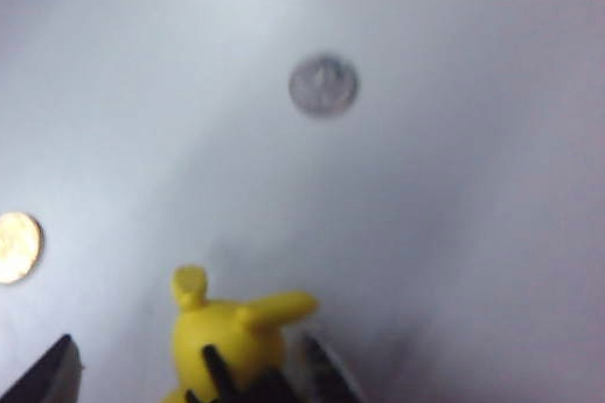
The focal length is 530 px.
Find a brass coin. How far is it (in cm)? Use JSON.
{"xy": [11, 248], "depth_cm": 16.1}
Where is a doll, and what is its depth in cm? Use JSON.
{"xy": [224, 340], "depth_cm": 10.4}
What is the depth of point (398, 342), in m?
0.120
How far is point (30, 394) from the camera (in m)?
0.080
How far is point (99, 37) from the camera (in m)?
0.184
